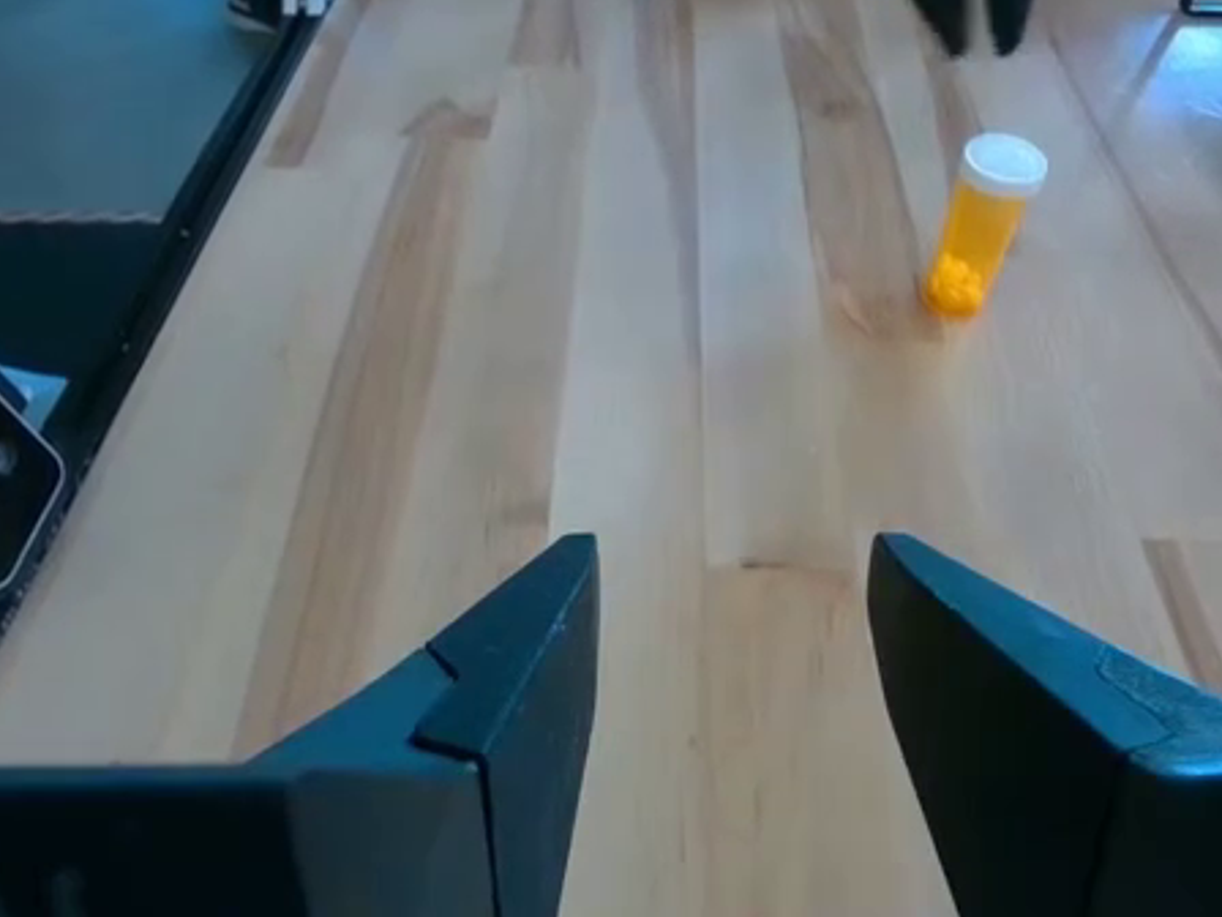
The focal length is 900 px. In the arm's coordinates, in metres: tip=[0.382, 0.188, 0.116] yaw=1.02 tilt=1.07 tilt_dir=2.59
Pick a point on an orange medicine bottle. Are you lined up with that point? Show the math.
Orange medicine bottle: pixel (999, 178)
Spot straight below the gripper: (723, 872)
Gap right in the image ~ 0.090 m
Gap up in the image ~ 0.183 m
Image right, in the arm's axes = (cos(yaw), sin(yaw)) = (cos(1.02), sin(1.02)) = (0.523, 0.852)
Image up, in the arm's axes = (-sin(yaw), cos(yaw)) = (-0.852, 0.523)
Move = gap right * image right + gap up * image up = 0.090 * (0.523, 0.852) + 0.183 * (-0.852, 0.523) = (-0.109, 0.172) m
Target = tip + move = (0.382, 0.188) + (-0.109, 0.172) = (0.273, 0.360) m
Length of the move = sqrt((-0.109)**2 + 0.172**2) = 0.204 m
Lined up (within 0.02 m)? 0.204 >= 0.02, so no
